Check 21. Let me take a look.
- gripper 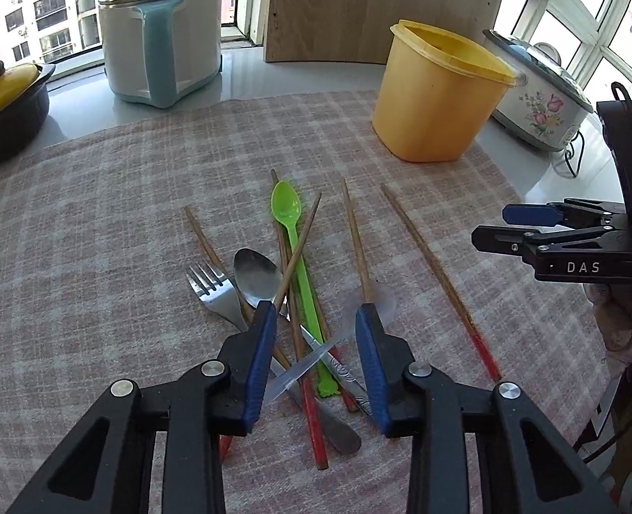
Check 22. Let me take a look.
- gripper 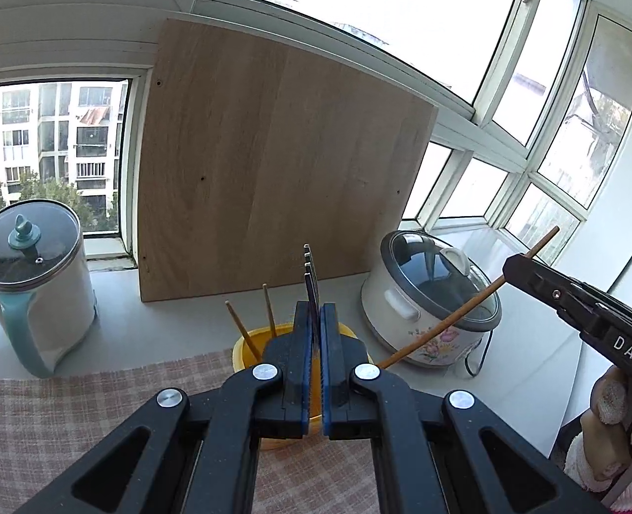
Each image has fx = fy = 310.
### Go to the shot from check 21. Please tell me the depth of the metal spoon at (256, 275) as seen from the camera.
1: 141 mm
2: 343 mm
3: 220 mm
3

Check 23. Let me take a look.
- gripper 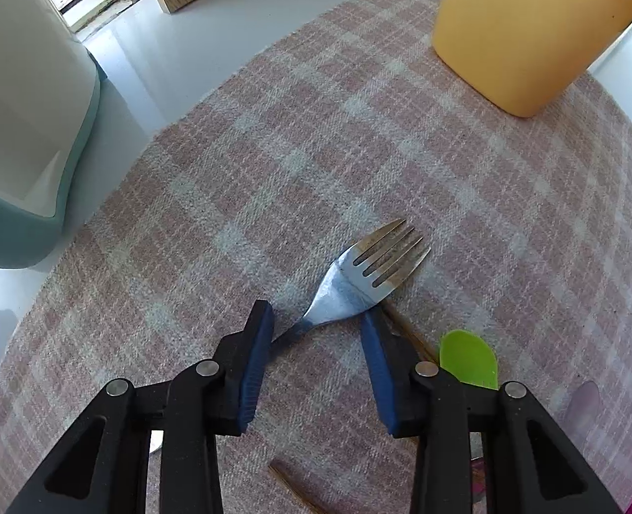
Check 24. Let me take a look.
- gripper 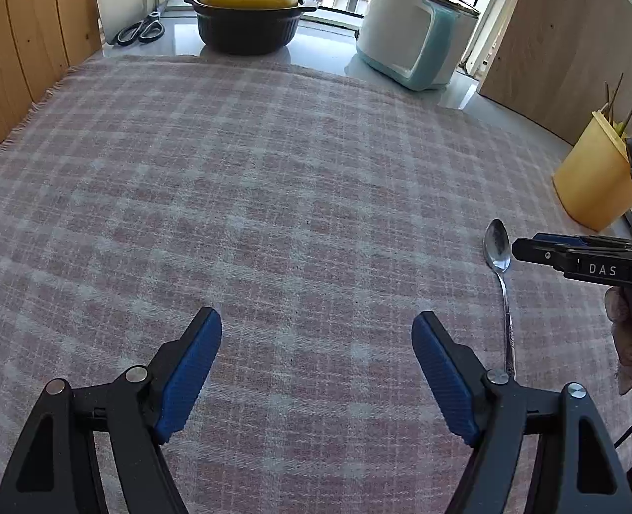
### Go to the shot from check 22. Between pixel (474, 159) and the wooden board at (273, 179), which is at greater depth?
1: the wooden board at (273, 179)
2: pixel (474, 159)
2

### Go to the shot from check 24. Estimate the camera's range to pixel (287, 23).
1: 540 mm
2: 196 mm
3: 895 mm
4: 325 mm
4

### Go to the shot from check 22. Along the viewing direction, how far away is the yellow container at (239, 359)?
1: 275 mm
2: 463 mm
1

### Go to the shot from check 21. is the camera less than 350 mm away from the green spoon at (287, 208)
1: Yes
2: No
1

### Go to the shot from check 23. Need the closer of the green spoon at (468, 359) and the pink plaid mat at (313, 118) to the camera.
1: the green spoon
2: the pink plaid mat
1

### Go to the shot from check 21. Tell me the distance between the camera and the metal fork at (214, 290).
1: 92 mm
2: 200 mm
2

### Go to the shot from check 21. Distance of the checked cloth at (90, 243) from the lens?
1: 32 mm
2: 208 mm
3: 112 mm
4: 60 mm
2

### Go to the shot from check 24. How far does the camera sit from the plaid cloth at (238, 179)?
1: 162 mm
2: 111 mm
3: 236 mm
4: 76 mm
3

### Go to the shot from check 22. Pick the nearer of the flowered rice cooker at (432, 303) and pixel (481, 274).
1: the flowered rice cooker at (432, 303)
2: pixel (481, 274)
1

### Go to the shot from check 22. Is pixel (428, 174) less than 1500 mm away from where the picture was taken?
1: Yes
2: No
1

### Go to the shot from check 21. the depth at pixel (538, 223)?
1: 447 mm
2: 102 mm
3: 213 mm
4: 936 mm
3

